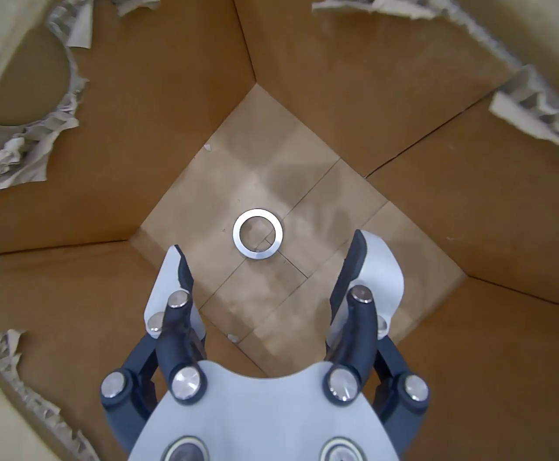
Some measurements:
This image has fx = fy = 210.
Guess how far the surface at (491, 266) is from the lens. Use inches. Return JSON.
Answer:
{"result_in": 6.2}
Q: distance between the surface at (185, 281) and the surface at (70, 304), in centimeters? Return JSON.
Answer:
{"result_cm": 11.9}
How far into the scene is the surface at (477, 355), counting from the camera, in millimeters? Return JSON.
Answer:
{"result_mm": 138}
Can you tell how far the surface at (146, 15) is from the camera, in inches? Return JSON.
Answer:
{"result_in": 3.8}
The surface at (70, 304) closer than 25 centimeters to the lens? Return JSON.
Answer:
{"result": true}
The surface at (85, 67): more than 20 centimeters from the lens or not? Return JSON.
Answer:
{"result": false}
